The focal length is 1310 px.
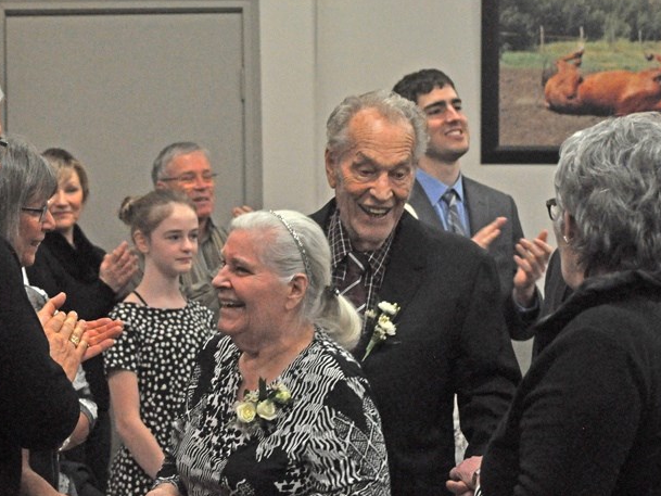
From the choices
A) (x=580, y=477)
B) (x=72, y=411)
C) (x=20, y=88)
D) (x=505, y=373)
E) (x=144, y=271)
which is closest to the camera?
(x=580, y=477)

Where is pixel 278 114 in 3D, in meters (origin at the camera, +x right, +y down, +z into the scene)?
(-0.27, -0.69, 6.79)

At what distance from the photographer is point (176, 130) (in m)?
6.89

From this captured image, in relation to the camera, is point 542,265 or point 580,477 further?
point 542,265

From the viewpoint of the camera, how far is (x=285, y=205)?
22.4 feet

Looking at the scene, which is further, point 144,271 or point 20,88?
point 20,88

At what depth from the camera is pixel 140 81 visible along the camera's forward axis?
6889mm

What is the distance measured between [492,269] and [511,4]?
11.8 feet

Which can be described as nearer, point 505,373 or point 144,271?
point 505,373

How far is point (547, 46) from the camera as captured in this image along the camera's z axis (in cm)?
690

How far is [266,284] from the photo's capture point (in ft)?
10.6

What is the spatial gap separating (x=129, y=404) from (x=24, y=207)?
4.76 feet

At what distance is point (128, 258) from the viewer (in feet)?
16.1

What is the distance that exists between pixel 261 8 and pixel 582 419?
16.1 feet

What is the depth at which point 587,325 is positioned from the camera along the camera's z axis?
2249 mm

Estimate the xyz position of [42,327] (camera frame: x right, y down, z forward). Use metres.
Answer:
(-0.62, 0.17, 2.83)

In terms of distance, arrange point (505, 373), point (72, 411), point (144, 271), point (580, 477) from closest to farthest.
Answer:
point (580, 477), point (72, 411), point (505, 373), point (144, 271)

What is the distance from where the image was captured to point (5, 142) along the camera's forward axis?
2778 mm

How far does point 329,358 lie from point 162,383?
1.58 metres

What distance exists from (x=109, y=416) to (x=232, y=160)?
1949mm

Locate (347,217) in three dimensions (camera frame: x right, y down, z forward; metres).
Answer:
(0.05, -0.08, 3.63)

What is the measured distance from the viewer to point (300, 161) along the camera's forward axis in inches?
268

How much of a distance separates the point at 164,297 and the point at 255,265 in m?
1.58
